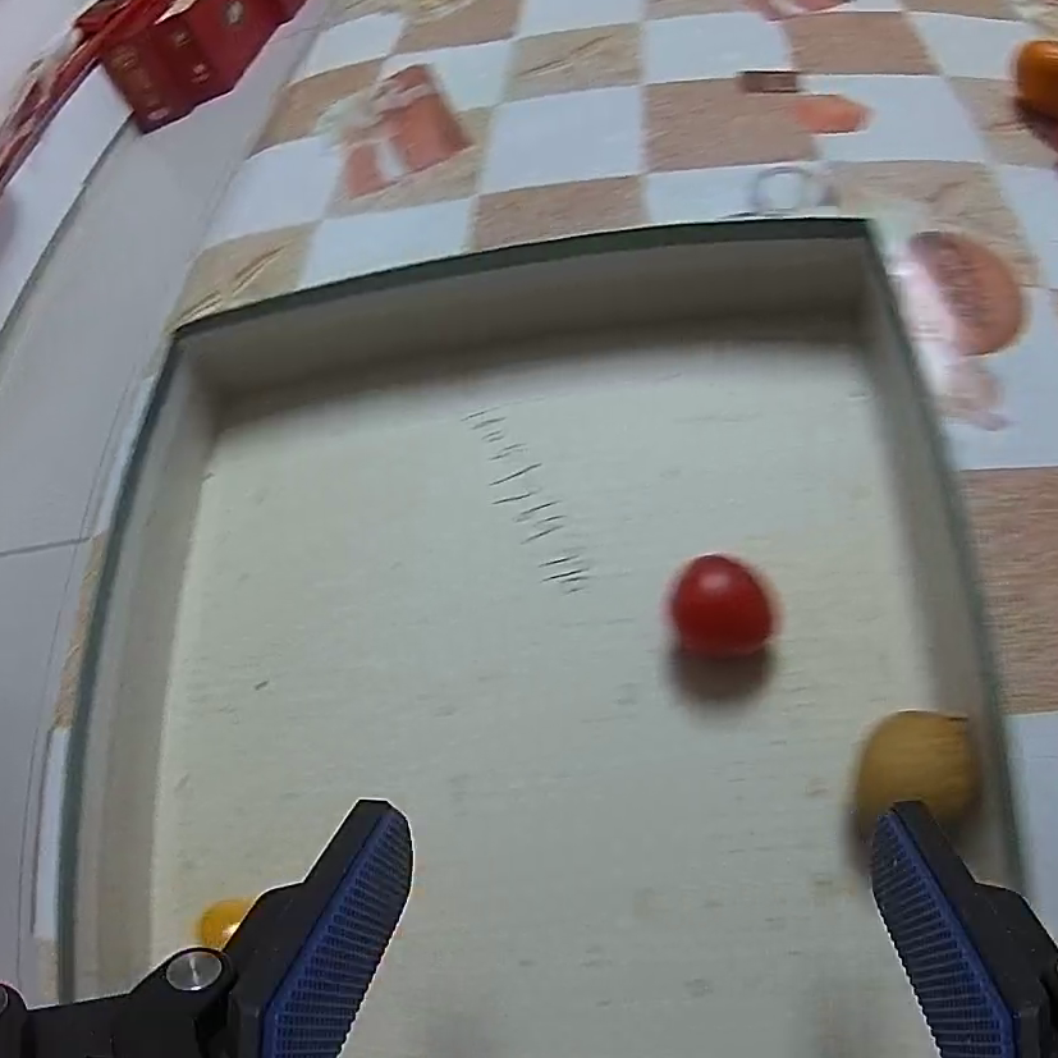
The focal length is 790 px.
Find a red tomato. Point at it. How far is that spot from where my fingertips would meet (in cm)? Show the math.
Where the fingertips would meet: pixel (638, 809), depth ≈ 13.1 cm
Red tomato: pixel (720, 610), depth ≈ 16.5 cm
Forward = object depth - fingertip depth = 16.5 - 13.1 = 3.4 cm
Right of the fingertips ≈ 1.7 cm
Down from the fingertips ≈ -3.3 cm
Distance = √(forward² + right² + down²) = √(3.4² + 1.7² + (-3.3)²) = 5.0 cm
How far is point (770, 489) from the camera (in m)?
0.195
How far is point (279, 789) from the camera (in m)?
0.181
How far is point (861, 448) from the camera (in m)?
0.197
